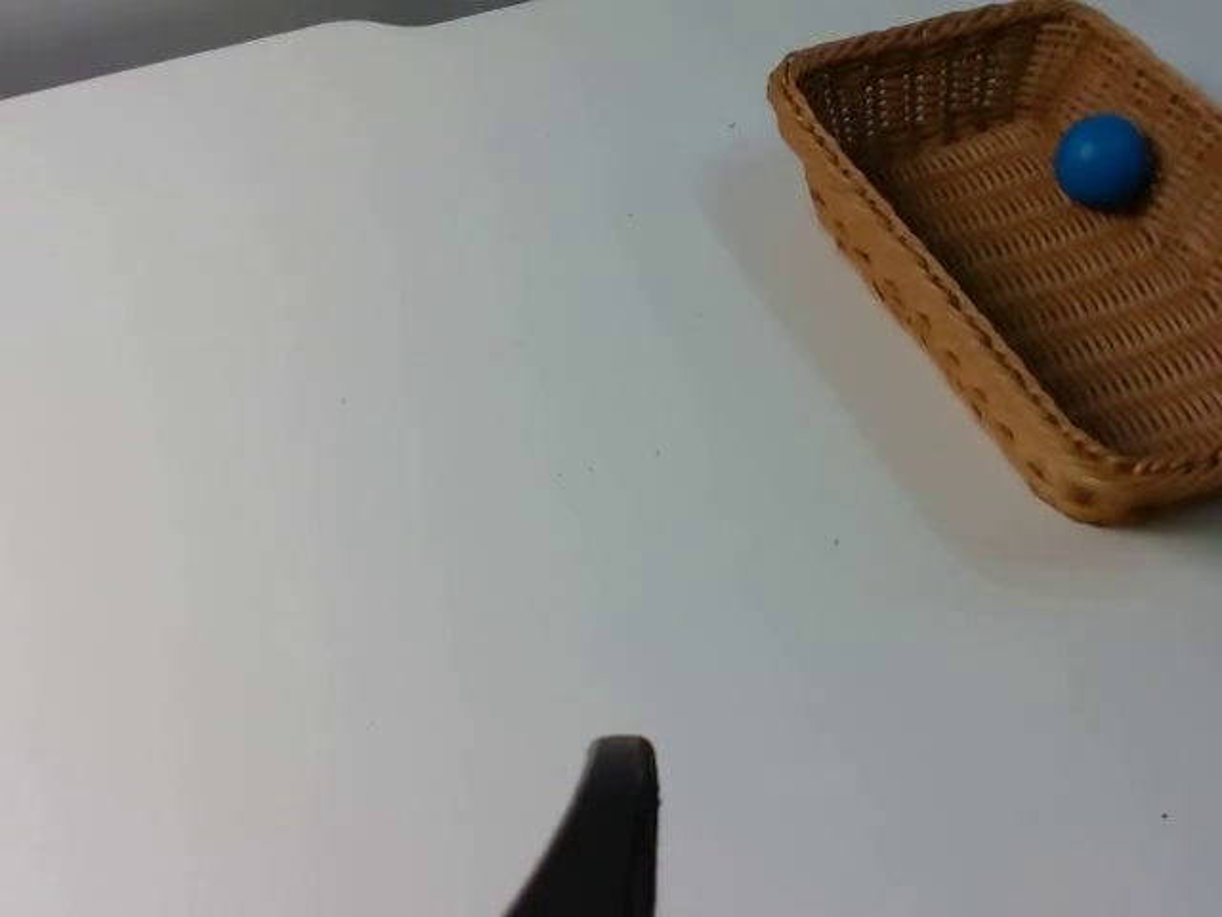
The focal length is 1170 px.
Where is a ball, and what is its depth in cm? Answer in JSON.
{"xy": [1104, 159], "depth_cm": 59.2}
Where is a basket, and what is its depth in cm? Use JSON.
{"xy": [915, 306], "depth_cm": 53.8}
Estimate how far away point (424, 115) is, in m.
0.68
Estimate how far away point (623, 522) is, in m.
0.50
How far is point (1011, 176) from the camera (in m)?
0.63
